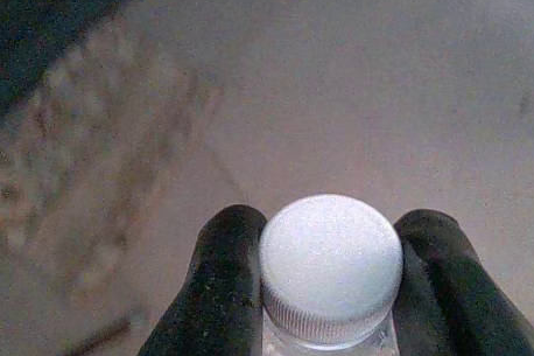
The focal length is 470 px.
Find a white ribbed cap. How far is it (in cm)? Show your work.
Location: (331, 255)
Edge pixels: (330, 195), (330, 344)
Span in pixels = 344 - 195 = 149 px
Real span ≈ 2.8 cm
Distance = focal length * real span / span in pixels = 470 * 2.8 / 149 = 8.8 cm
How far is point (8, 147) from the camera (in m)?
0.812
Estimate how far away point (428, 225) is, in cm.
8.7
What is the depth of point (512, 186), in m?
0.622
